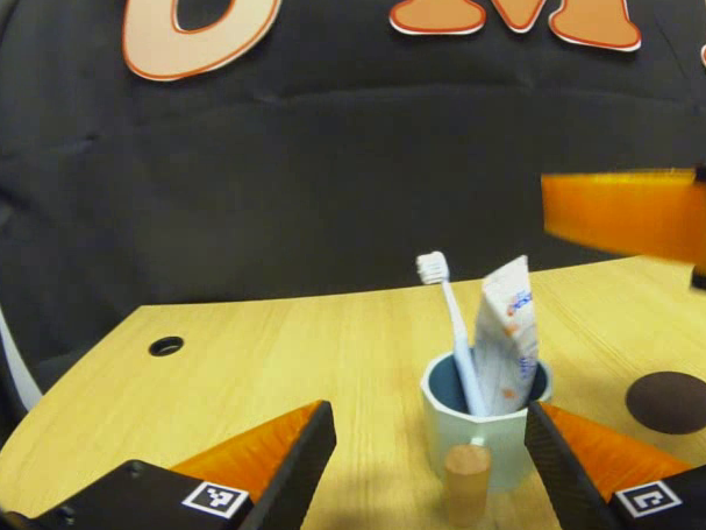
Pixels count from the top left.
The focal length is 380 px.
Seen from the camera, the spot at pixel (306, 12) lies at a depth of 39.2 cm.
Looking at the spot at pixel (195, 147) and the spot at pixel (271, 442), the one further back is the spot at pixel (195, 147).
In this photo, of the spot at pixel (327, 437) and the spot at pixel (195, 414), the one closer to the camera is the spot at pixel (327, 437).
Seen from the camera, the spot at pixel (601, 350) lies at a depth of 33.9 cm.
In camera coordinates, the spot at pixel (478, 127) has a depth of 45.4 cm.
